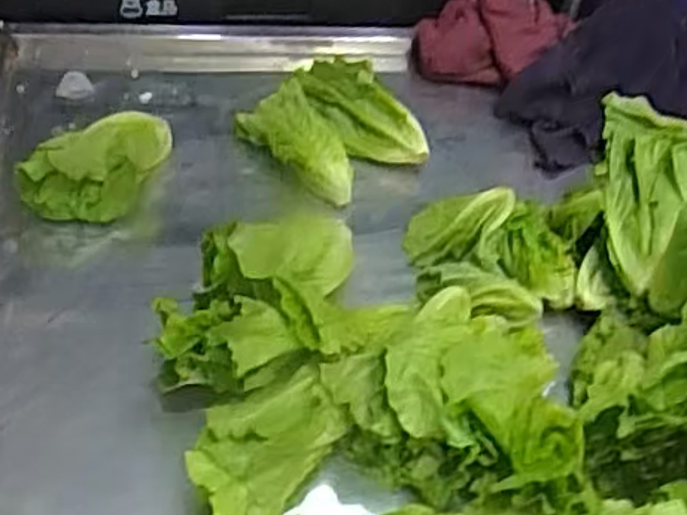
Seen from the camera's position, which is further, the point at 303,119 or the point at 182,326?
the point at 303,119

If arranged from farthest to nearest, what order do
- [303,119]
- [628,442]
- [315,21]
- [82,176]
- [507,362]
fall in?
[315,21] → [303,119] → [82,176] → [507,362] → [628,442]

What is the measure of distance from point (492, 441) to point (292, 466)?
122mm

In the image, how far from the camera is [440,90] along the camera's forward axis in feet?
2.890

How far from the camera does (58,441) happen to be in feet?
1.945

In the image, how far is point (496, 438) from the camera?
1.795 ft

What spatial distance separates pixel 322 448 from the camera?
58.5cm

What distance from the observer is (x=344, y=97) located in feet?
2.624

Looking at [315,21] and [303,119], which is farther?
[315,21]

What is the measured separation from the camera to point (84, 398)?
618 millimetres

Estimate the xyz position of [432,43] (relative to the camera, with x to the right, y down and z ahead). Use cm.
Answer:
(8.3, -19.8, 86.2)

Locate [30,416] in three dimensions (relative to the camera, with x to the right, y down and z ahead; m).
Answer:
(-0.205, 0.104, 0.602)

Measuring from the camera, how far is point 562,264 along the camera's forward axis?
70.8cm

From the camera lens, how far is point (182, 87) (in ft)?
2.863

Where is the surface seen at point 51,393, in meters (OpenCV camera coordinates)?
(-0.197, 0.092, 0.618)

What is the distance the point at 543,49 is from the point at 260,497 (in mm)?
515

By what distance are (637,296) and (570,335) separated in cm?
7.4

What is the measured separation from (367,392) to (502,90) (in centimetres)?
39.4

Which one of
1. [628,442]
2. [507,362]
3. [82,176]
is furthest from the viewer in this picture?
[82,176]

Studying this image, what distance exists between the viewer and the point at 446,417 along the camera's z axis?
559mm

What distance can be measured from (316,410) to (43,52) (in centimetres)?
47.2

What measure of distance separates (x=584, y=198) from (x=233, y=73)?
369mm

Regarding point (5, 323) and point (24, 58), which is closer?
point (5, 323)
